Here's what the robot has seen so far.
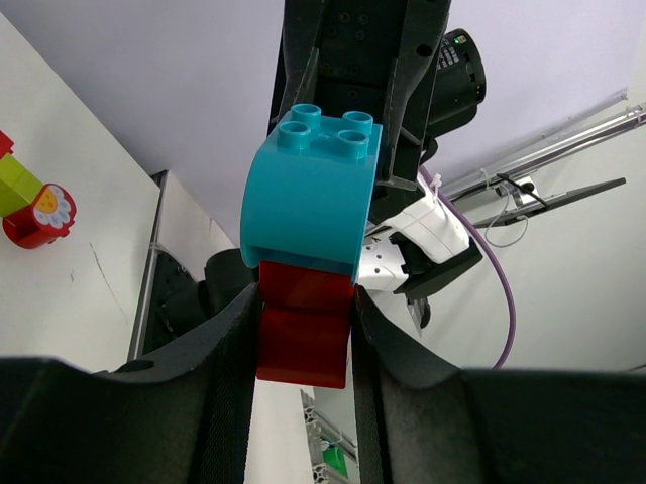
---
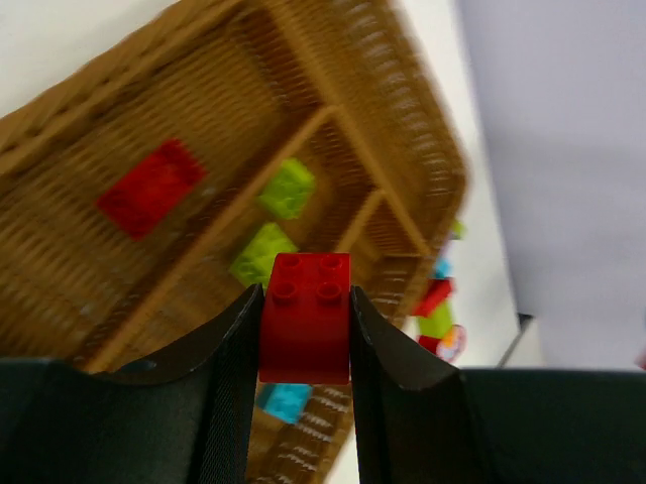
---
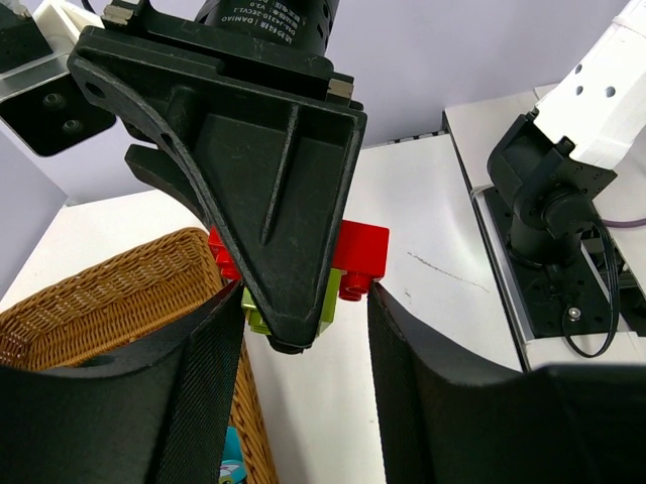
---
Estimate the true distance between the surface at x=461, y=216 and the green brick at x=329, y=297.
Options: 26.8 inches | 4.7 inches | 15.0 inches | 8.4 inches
15.0 inches
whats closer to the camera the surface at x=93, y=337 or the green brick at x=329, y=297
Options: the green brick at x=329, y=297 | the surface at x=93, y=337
the green brick at x=329, y=297
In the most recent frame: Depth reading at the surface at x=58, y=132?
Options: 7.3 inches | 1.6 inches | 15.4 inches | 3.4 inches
7.3 inches
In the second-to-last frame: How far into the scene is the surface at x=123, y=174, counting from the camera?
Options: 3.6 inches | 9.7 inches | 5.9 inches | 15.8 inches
9.7 inches
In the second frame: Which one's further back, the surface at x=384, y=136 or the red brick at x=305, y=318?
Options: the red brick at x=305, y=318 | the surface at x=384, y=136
the surface at x=384, y=136
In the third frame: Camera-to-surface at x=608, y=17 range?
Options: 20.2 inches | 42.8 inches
20.2 inches
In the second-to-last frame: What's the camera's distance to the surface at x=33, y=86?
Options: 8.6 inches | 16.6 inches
8.6 inches
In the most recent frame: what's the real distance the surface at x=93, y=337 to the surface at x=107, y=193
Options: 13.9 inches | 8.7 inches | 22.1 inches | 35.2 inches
13.9 inches
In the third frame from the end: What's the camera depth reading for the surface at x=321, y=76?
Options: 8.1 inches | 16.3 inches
8.1 inches
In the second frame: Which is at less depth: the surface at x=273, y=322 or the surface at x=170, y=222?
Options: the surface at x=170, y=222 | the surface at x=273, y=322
the surface at x=273, y=322
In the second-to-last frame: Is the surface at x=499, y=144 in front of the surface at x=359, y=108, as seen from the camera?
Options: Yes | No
No
